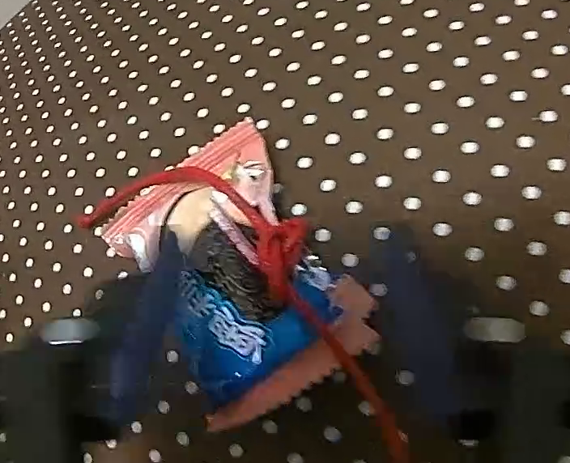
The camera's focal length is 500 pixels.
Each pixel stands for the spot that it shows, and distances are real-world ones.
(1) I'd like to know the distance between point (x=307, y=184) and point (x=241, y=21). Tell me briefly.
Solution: It comes to 0.087 meters.
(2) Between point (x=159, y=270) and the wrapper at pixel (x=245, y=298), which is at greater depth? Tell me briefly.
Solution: That's the wrapper at pixel (x=245, y=298).
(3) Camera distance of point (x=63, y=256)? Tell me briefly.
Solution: Close to 0.181 meters.
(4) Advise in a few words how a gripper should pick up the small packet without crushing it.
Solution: Grip its sides gently.
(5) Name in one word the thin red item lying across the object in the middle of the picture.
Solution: String
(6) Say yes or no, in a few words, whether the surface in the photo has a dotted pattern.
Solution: Yes, it has white dots.
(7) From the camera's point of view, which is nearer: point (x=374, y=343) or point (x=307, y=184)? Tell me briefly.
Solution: That's point (x=374, y=343).
